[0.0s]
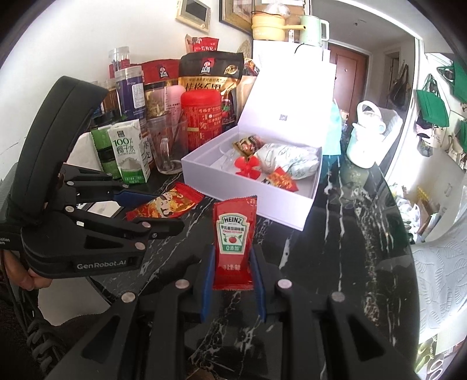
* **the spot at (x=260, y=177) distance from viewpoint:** 35.0 centimeters
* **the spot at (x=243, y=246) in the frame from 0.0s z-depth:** 12.3 centimeters
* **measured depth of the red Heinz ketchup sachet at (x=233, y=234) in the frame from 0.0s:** 13.0 centimeters
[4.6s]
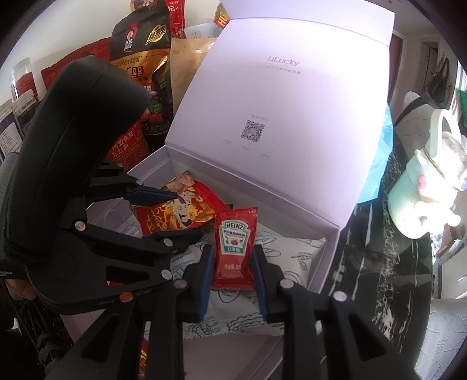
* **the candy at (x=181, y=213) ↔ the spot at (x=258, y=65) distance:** 17.5 centimeters
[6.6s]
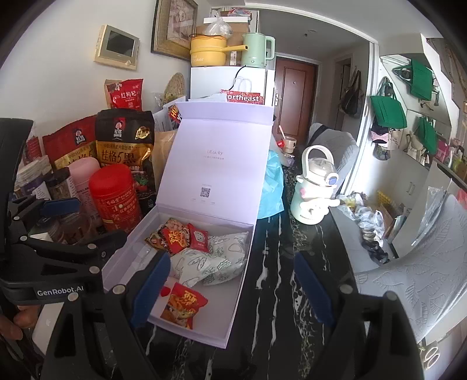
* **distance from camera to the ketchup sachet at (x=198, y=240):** 32.8 centimeters
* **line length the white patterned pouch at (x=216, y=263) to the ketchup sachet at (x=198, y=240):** 7.6 centimeters
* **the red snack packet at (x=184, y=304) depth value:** 21.4 centimeters
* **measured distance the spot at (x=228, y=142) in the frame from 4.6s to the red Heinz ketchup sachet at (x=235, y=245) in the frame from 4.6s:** 10.2 centimeters
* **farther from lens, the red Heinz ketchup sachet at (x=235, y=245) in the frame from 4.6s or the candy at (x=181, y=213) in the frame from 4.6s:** The candy
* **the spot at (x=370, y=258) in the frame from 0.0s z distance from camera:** 20.7 centimeters
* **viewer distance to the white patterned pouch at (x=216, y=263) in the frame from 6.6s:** 26.6 centimeters
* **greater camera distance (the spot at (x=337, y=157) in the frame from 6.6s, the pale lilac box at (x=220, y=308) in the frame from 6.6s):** The spot at (x=337, y=157) in the frame from 6.6s
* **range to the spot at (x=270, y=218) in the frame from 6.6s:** 45.7 centimeters
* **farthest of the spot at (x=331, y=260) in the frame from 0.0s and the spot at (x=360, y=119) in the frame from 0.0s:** The spot at (x=360, y=119) in the frame from 0.0s
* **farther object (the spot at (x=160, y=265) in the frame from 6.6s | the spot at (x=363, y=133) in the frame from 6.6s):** The spot at (x=363, y=133) in the frame from 6.6s
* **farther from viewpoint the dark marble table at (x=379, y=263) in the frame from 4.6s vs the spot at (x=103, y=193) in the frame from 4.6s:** The dark marble table at (x=379, y=263) in the frame from 4.6s
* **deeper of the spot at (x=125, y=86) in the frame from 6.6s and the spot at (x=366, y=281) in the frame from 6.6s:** The spot at (x=366, y=281) in the frame from 6.6s
